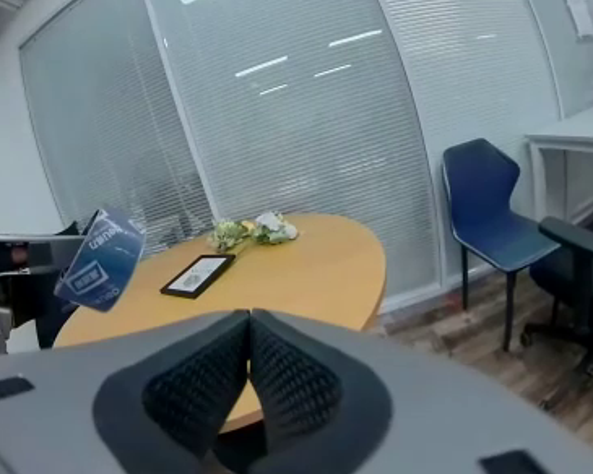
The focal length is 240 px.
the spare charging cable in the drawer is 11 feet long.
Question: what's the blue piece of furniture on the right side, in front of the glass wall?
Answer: chair

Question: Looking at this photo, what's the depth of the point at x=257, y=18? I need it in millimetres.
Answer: 849 mm

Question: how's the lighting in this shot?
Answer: it's fairly bright and even, with some ceiling lights reflecting in the glass.

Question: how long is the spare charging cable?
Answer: 11 feet

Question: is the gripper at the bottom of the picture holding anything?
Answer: no, nothing

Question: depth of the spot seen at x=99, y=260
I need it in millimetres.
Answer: 156 mm

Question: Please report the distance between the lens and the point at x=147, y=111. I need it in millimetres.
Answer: 985 mm

